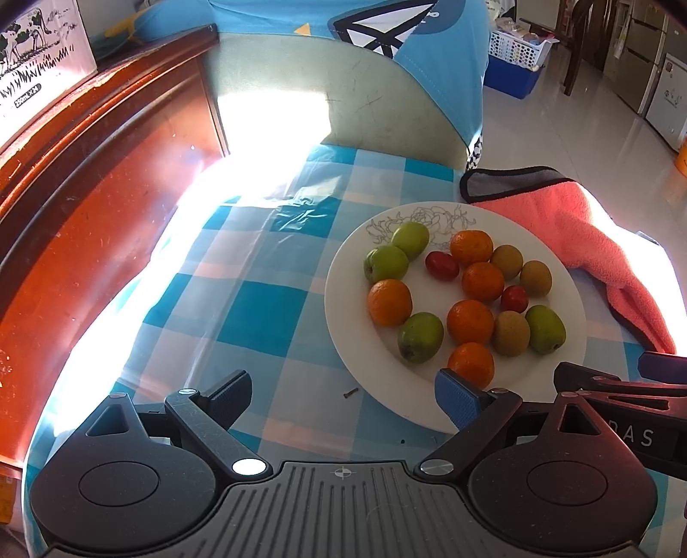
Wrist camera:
Q1. Find the depth of the surface at <273, 86>.
(A) 0.306 m
(B) 0.665 m
A1. (A) 0.306 m

Q2. Tell me: the surface at <281, 70> or the surface at <579, 299>, which is nearer the camera?
(A) the surface at <281, 70>
(B) the surface at <579, 299>
A2. (B) the surface at <579, 299>

Q3. Which one is closer to the lens, the surface at <385, 382> or the surface at <422, 72>, in this image?
(A) the surface at <422, 72>
(B) the surface at <385, 382>
A3. (B) the surface at <385, 382>

Q4. Please determine whether the surface at <473, 185> is closer to the camera than the surface at <560, 68>.
(A) No
(B) Yes
A4. (B) Yes

Q5. Estimate, in the real 3D scene, the distance from the surface at <473, 185> to the surface at <579, 299>.
(A) 0.093 m
(B) 0.167 m
A5. (B) 0.167 m

